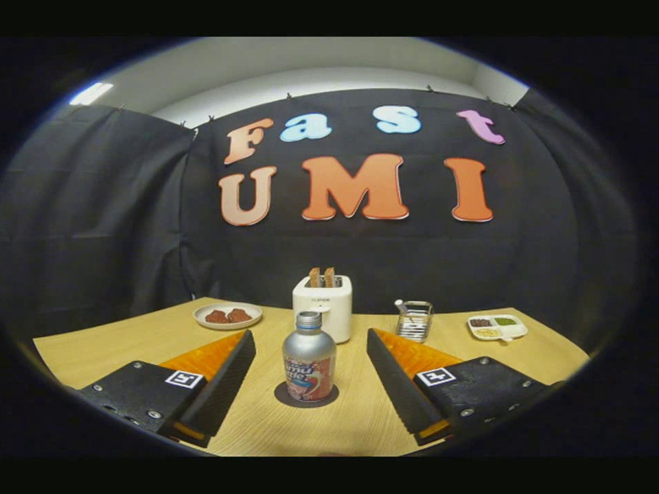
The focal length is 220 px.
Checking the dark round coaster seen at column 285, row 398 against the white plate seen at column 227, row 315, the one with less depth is the dark round coaster.
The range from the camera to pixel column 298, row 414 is two hundred thirty-one millimetres.
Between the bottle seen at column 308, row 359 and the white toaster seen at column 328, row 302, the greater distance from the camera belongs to the white toaster.
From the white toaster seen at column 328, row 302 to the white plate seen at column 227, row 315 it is three hundred sixty-six millimetres.
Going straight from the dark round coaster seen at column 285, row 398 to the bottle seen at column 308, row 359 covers one hundred twenty millimetres.
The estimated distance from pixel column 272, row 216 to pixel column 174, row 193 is five hundred seventy-seven millimetres.
